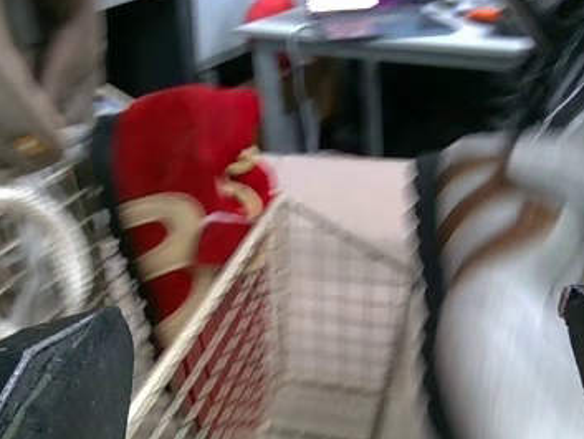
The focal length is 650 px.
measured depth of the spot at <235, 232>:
27.1 cm.
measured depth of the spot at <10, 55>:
21.6 cm.
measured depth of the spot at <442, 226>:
19.5 cm.
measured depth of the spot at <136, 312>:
28.3 cm.
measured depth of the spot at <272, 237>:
30.2 cm.
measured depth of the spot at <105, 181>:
26.2 cm.
